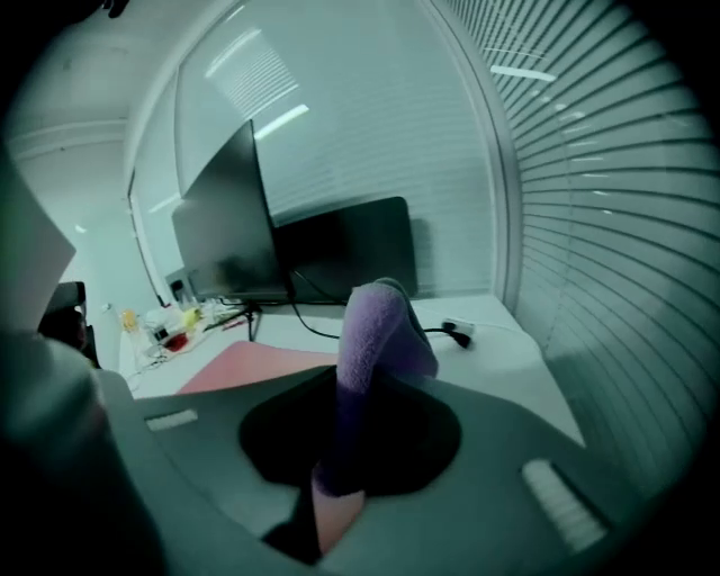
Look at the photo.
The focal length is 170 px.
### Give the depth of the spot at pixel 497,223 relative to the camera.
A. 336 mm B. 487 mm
A

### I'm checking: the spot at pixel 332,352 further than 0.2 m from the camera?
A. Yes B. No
A

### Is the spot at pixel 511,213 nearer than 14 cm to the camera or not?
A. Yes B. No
B

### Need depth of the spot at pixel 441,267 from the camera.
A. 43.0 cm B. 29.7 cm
A

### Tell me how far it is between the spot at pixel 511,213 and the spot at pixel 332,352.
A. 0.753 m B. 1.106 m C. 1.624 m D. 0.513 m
D

